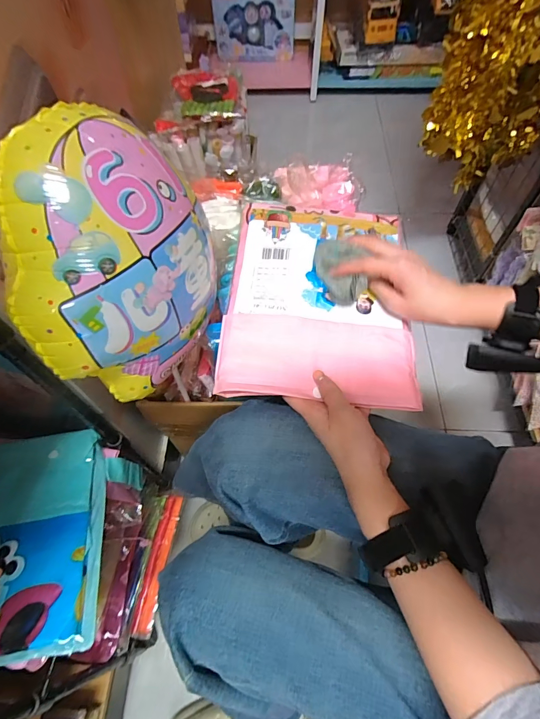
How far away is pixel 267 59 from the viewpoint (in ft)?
6.93

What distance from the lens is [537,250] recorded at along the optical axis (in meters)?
0.82

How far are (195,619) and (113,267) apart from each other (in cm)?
30.7

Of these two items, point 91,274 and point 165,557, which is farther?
point 165,557

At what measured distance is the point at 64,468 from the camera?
1.401 feet

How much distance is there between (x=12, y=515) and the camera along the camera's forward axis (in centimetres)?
39.2

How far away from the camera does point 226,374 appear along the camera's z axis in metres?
0.37

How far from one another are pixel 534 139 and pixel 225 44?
6.366ft

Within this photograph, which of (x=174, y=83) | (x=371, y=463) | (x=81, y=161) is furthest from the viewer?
(x=174, y=83)

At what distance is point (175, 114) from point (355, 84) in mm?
1765

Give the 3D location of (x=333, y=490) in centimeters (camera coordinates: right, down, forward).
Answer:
(6.1, 12.6, 35.1)

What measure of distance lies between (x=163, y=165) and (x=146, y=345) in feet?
0.51

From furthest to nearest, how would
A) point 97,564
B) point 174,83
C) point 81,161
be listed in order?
1. point 174,83
2. point 97,564
3. point 81,161

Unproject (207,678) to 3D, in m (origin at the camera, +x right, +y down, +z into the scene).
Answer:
(-0.055, 0.284, 0.317)

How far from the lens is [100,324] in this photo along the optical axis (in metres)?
0.29

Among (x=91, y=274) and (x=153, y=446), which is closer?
(x=91, y=274)

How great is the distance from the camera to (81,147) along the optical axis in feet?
0.88

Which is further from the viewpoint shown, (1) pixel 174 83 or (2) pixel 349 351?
(1) pixel 174 83

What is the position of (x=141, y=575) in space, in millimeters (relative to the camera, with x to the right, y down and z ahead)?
(-208, 350, 584)

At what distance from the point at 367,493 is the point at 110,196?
30.8 centimetres

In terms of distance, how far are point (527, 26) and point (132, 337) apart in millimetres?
835

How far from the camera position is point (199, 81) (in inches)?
28.58

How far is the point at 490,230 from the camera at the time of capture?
41.44 inches
